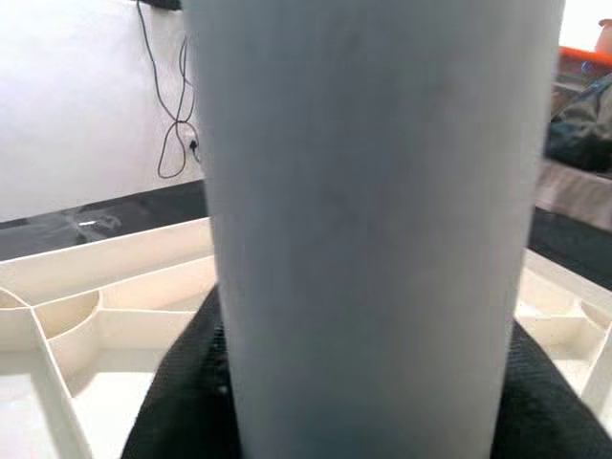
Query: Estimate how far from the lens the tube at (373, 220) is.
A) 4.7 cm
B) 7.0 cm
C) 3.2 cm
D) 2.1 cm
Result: A
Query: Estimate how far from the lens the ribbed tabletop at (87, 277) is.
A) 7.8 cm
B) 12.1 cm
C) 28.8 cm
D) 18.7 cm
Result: C
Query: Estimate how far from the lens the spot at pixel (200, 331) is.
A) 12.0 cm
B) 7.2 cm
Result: B
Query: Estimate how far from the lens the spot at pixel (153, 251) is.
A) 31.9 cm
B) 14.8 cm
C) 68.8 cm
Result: A
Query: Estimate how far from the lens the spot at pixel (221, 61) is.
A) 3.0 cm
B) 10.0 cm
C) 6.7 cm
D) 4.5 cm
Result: D
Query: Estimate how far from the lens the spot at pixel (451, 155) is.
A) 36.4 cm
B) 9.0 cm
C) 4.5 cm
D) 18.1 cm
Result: C
